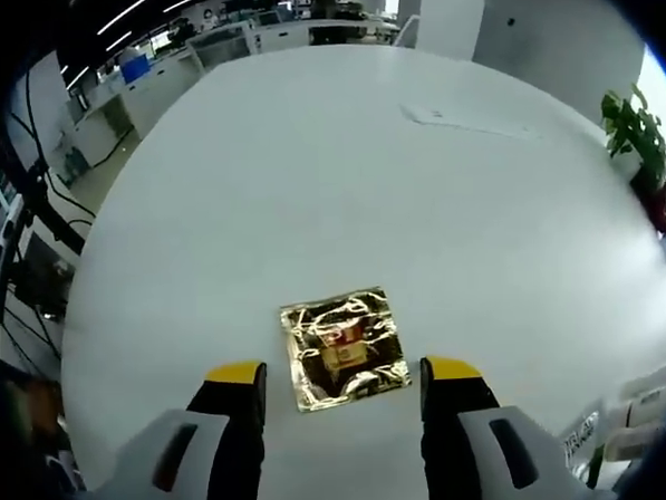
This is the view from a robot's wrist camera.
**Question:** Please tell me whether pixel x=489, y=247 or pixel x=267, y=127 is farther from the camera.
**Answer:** Pixel x=267, y=127

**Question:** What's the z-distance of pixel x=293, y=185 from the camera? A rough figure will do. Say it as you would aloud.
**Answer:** One hundred ninety-three millimetres

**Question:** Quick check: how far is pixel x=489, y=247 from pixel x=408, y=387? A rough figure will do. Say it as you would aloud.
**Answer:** One hundred twenty-one millimetres

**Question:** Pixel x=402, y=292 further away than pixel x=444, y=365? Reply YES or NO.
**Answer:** YES

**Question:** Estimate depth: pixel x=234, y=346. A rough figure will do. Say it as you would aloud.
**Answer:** One hundred twenty-eight millimetres

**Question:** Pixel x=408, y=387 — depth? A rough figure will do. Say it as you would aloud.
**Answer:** One hundred twelve millimetres

